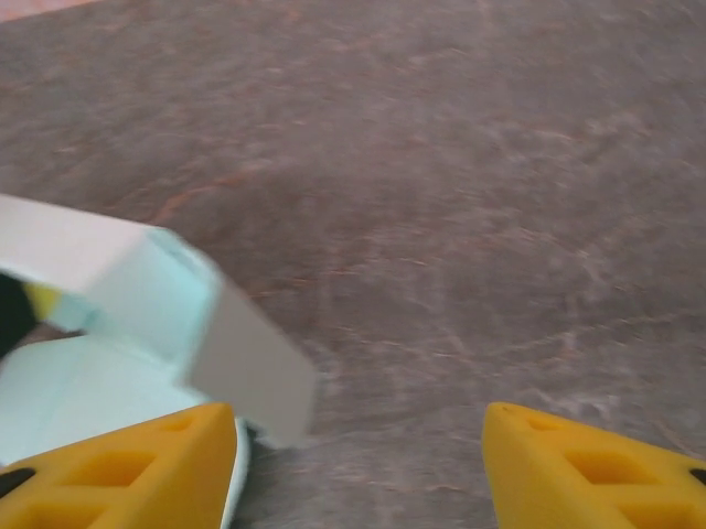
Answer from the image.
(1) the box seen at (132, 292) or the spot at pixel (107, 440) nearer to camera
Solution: The spot at pixel (107, 440), it seems.
